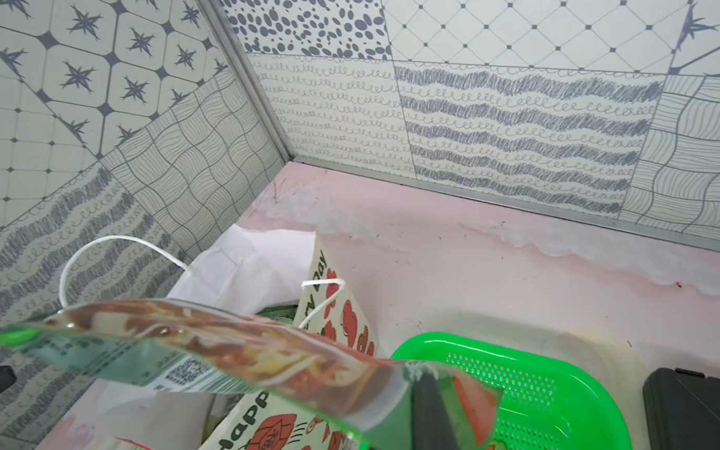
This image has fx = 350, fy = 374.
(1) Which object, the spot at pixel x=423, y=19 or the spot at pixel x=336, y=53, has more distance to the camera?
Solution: The spot at pixel x=336, y=53
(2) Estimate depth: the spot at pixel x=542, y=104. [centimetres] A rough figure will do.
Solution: Around 51 centimeters
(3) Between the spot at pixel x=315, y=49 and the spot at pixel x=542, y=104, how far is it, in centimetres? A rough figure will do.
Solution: Around 44 centimeters
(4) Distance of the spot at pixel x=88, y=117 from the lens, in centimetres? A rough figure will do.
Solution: Around 63 centimeters
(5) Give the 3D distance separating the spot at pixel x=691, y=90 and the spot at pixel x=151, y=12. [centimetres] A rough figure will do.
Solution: Around 88 centimeters
